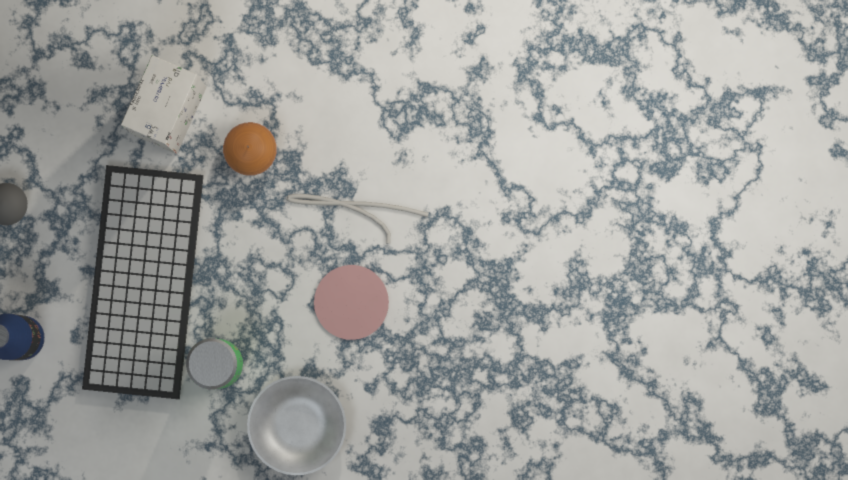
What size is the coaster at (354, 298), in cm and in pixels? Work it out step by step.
Real size ≈ 9.9 cm
Edge pixels: (325, 328), (377, 276)
Size in pixels = √((377 − 325)² + (328 − 276)²) = 74 px
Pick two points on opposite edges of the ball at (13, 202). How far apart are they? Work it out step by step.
Real size ≈ 5.2 cm
Edge pixels: (13, 184), (13, 223)
Size in pixels = 223 − 184 = 39 px
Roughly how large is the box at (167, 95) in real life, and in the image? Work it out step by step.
Real size ≈ 10.4 cm
Edge pixels: (148, 141), (180, 67)
Size in pixels = √((180 − 148)² + (141 − 67)²) = 81 px
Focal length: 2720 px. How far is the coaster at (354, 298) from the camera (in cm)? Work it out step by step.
Distance from the camera = focal length × real size / size in pixels = 2720 × 9.9 / 74 = 363.9 cm
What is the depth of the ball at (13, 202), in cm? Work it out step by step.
Distance from the camera = focal length × real size / size in pixels = 2720 × 5.2 / 39 = 362.7 cm
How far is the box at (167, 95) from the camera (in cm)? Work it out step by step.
Distance from the camera = focal length × real size / size in pixels = 2720 × 10.4 / 81 = 349.2 cm
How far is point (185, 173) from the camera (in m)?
3.63
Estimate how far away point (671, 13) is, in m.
3.65
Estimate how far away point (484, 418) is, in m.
3.62
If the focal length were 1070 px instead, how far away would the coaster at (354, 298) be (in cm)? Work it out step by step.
Distance from the camera = focal length × real size / size in pixels = 1070 × 9.9 / 74 = 143.1 cm
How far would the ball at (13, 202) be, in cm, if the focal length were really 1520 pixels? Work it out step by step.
Distance from the camera = focal length × real size / size in pixels = 1520 × 5.2 / 39 = 202.7 cm
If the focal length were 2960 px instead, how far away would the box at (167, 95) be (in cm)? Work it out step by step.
Distance from the camera = focal length × real size / size in pixels = 2960 × 10.4 / 81 = 380.0 cm
